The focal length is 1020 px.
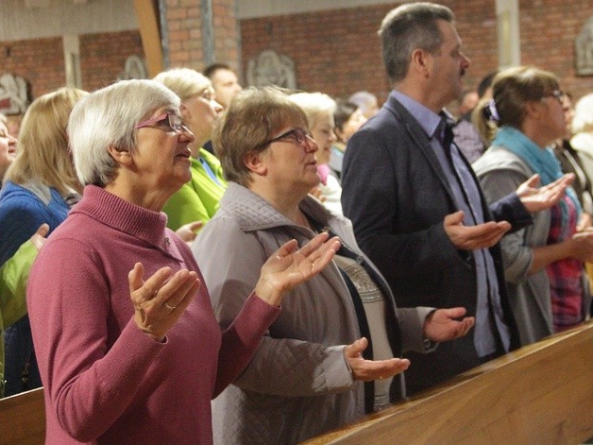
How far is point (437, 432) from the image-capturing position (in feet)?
7.71

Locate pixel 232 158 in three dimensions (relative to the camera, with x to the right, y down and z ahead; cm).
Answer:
(-16, -16, 255)

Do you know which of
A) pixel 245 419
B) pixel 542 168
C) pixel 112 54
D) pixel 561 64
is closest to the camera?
pixel 245 419

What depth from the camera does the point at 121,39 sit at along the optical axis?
6.64 m

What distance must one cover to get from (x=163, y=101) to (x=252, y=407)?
2.60 feet

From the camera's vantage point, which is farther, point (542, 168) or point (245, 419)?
point (542, 168)

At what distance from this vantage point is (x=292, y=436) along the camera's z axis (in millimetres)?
2404

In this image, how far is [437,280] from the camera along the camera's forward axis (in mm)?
3056

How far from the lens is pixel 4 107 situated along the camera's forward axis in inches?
201

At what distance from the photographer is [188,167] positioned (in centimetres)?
203

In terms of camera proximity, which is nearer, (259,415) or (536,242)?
(259,415)

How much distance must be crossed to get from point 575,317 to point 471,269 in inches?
34.6

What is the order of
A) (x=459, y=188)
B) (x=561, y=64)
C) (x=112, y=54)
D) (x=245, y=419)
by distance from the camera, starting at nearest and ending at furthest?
1. (x=245, y=419)
2. (x=459, y=188)
3. (x=112, y=54)
4. (x=561, y=64)

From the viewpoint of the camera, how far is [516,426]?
269cm

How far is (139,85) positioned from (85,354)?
0.57m

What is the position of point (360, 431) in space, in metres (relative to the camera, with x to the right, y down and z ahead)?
(0.13, 0.42, 2.04)

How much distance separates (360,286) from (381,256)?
0.42 m

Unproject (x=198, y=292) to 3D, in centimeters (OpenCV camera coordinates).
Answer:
(-20, 14, 205)

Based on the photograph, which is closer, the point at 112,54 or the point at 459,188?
the point at 459,188

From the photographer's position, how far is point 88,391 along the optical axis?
1.71m

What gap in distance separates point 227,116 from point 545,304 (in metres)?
1.59

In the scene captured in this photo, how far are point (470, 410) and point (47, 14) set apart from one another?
12.3 feet

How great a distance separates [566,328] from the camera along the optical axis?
3759 mm
